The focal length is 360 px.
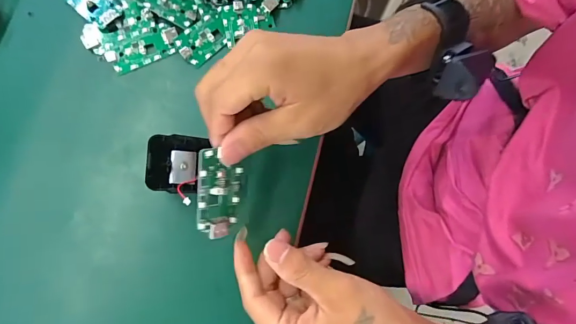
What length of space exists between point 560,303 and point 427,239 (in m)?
0.17

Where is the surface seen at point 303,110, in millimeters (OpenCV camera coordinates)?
(10, -32, 226)

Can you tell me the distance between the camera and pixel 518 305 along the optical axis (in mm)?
325

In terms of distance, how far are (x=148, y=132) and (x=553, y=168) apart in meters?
0.38

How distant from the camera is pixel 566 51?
1.051 ft

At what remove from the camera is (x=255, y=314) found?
236mm

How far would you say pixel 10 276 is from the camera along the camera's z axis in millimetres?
294

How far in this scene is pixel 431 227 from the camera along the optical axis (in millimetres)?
446

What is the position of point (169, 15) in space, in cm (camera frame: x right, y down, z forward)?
(-10.7, -13.2, 32.5)

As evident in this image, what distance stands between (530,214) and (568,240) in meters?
0.06

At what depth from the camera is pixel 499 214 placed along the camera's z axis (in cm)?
37.8

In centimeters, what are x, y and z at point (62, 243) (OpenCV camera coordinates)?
(-19.1, 6.9, 30.5)

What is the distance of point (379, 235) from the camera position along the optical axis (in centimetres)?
54.1

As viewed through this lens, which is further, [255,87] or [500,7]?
[500,7]

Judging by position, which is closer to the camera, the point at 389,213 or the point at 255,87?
the point at 255,87

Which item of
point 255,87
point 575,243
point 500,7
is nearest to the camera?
point 255,87

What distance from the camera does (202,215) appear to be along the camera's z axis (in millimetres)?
246

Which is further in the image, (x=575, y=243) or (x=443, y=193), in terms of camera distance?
(x=443, y=193)

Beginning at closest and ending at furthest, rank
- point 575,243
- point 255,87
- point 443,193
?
1. point 255,87
2. point 575,243
3. point 443,193

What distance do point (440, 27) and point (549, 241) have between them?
0.20 meters

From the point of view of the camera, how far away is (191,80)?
328 mm

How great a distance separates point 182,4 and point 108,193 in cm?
18.3
